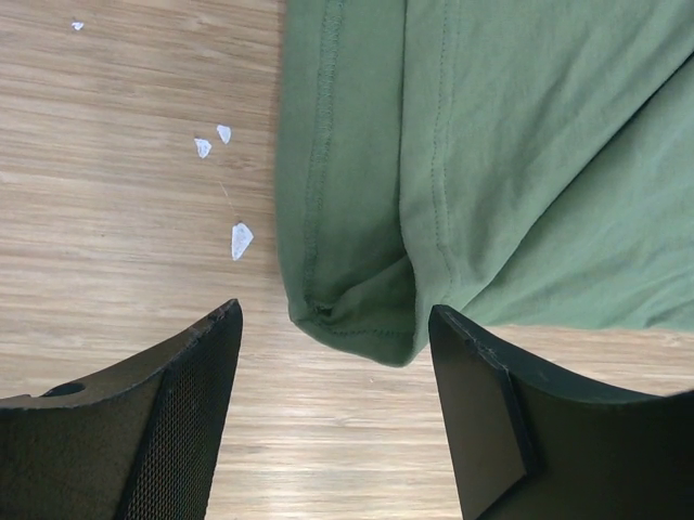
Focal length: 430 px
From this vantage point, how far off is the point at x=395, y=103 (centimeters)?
Around 18.0 centimeters.

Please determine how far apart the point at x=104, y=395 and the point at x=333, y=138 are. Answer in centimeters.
My estimate is 13.7 centimeters.

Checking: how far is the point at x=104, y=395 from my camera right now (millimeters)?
The depth is 70 millimeters.

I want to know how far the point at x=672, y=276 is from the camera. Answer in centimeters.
It's roughly 22.4 centimeters from the lens.

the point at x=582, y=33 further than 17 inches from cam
no

